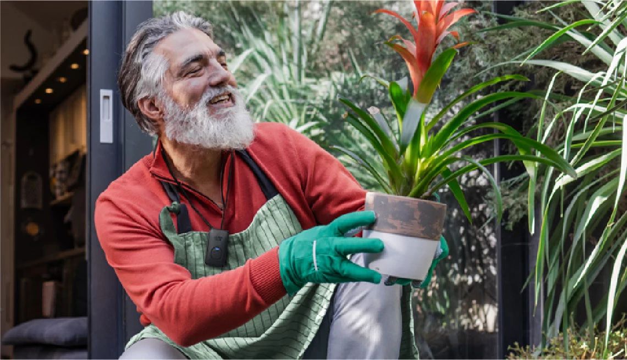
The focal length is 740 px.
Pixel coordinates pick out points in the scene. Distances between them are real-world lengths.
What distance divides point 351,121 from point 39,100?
4.15 m

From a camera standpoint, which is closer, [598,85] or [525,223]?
[598,85]

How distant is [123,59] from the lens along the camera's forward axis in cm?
204

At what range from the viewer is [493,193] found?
274 cm

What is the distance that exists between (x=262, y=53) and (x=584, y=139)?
3.77ft

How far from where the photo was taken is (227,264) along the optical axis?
1854 mm

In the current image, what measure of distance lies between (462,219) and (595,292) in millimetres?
551

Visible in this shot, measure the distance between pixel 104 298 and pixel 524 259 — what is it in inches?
59.9

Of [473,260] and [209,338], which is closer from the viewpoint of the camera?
[209,338]

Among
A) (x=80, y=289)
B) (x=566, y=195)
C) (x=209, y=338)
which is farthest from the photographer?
(x=80, y=289)

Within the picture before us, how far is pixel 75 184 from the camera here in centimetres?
459

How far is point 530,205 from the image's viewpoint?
2.04 metres

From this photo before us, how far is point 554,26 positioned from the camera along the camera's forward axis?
90.6 inches

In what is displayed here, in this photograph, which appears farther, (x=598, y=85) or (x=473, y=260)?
(x=473, y=260)

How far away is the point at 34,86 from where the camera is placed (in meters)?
4.88

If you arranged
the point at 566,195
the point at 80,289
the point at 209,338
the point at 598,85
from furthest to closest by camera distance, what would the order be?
the point at 80,289 > the point at 566,195 > the point at 598,85 > the point at 209,338

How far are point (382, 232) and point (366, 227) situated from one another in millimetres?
56

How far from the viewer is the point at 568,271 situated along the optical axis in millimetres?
2223

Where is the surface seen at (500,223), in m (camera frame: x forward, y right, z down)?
(2.72, 0.69, 0.16)

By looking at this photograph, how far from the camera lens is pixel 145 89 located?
6.48 feet

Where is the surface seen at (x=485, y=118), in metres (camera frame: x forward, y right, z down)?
(2.84, 0.66, -0.24)

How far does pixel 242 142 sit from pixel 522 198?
1.20 m

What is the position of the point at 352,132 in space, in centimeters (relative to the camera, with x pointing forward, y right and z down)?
(267, 14, -17)
